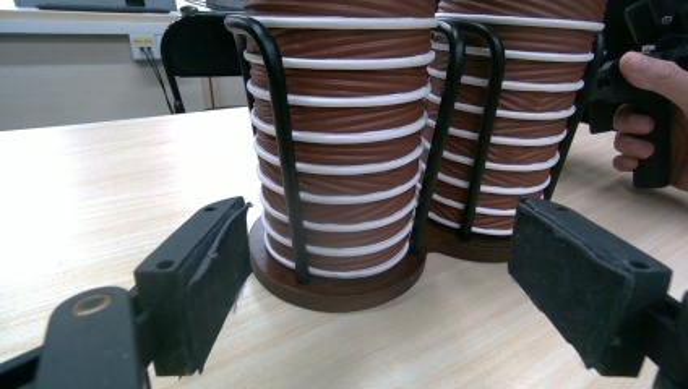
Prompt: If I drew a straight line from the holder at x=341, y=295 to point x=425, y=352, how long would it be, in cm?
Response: About 5 cm apart.

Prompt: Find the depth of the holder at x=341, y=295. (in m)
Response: It's about 0.17 m away.

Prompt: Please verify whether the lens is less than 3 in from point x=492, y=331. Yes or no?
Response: no

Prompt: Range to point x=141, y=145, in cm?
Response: Roughly 36 cm from the viewpoint.

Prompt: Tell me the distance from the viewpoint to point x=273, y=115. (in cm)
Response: Maybe 13 cm.

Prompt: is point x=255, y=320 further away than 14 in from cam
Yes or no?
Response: no

